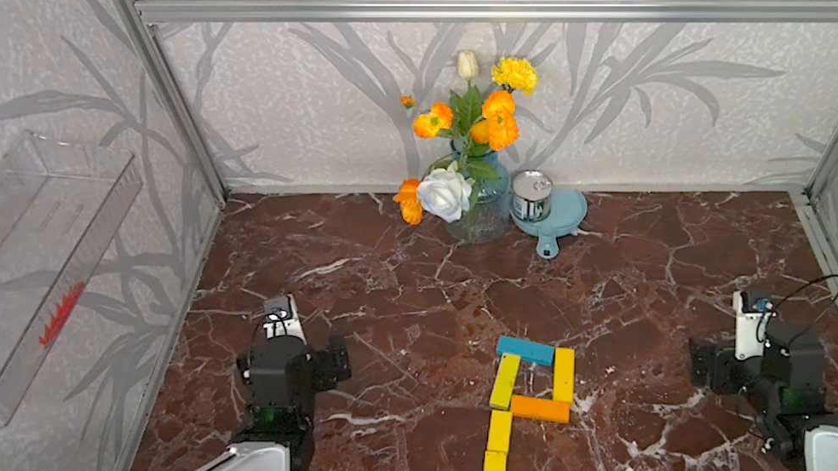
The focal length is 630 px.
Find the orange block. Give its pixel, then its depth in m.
(524, 406), 0.938 m
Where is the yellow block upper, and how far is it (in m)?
(504, 382), 0.959 m
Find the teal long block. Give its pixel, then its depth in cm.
(533, 352), 99.3 cm
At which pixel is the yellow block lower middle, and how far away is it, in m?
(501, 419), 0.921 m
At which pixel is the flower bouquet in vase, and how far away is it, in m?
(468, 188), 0.849 m
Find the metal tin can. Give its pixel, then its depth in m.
(533, 188), 1.162 m
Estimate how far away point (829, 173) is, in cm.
122.2
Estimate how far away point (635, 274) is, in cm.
111.1
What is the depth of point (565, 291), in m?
1.086
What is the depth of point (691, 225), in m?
1.181
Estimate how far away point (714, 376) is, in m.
0.838
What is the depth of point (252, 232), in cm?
116.8
